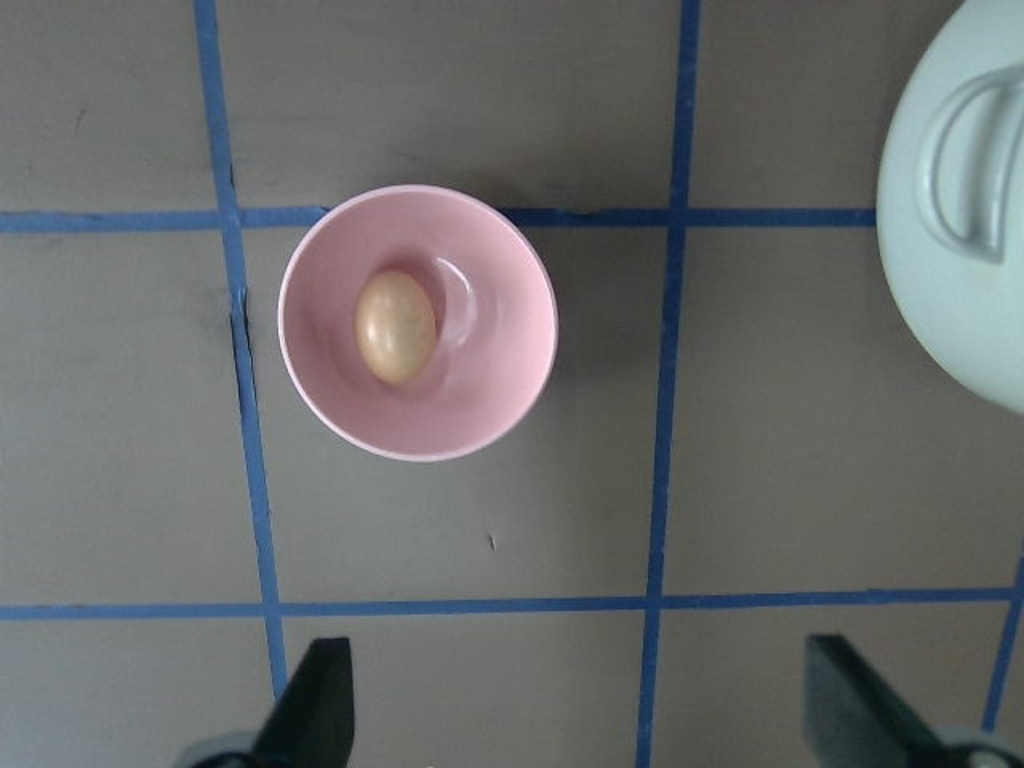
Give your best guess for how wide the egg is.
1.7 inches
